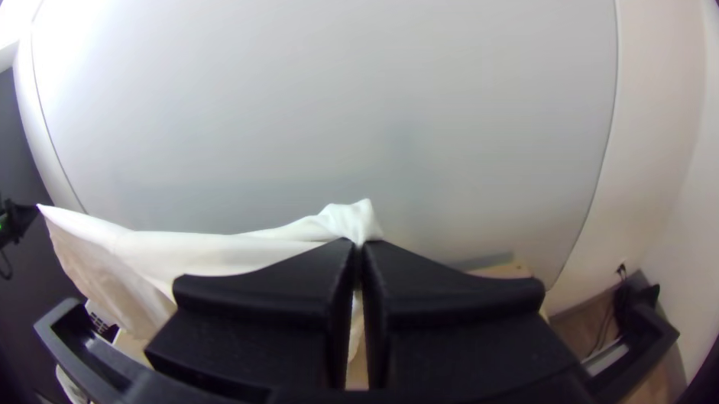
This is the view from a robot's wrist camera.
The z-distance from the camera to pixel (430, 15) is 31.8cm.
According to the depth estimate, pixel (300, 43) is 35.1cm from the camera.
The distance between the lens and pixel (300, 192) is 52.9cm.
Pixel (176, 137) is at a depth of 45.1cm.
